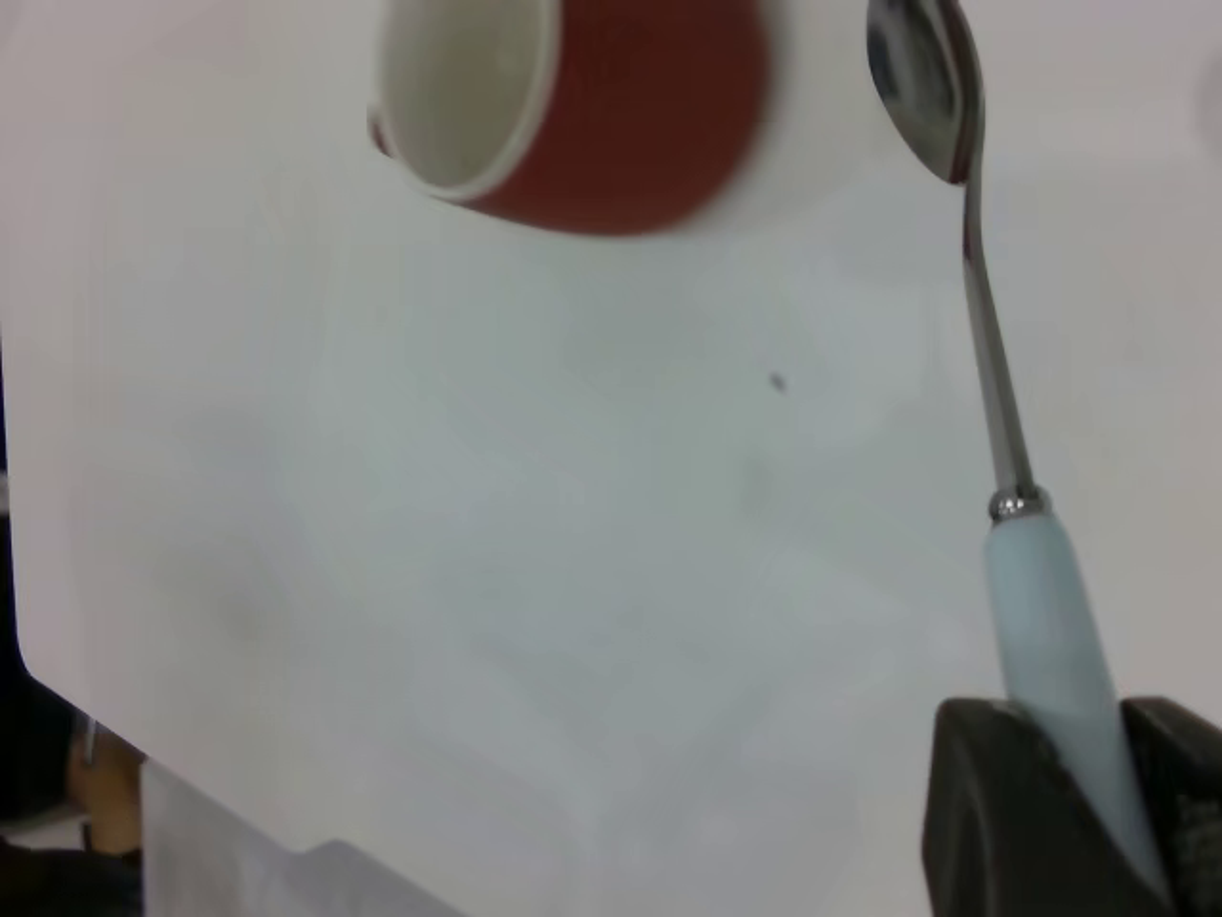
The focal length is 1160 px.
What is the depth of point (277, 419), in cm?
56.3
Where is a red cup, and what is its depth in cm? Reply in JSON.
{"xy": [575, 115], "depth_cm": 29.0}
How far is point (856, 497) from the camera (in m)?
0.334
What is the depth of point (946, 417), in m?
0.312
